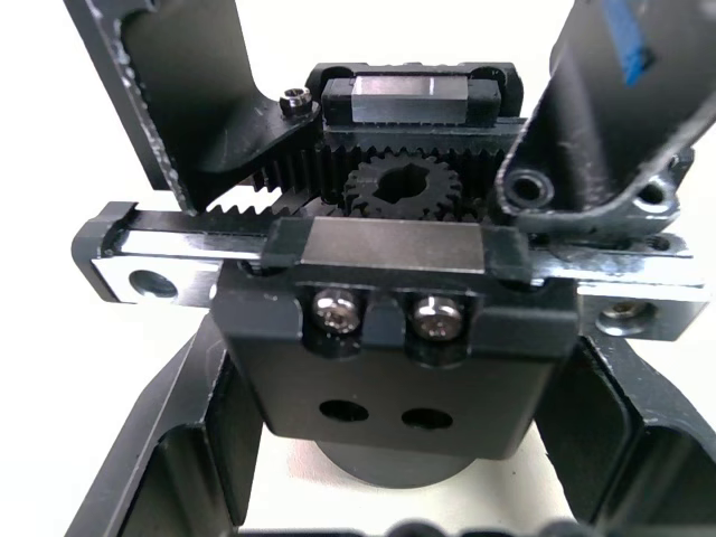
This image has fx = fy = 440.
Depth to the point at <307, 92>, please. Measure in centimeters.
7.9
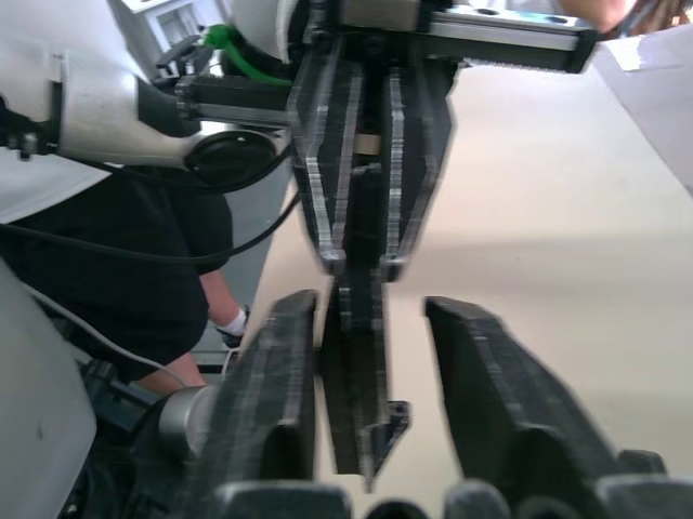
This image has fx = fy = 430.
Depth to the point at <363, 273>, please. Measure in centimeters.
8.9
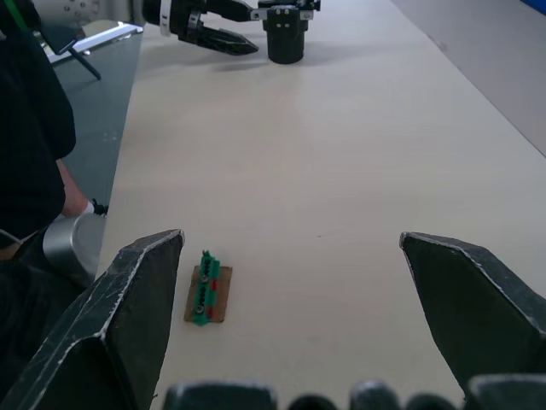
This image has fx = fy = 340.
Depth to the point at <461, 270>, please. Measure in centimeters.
7.5
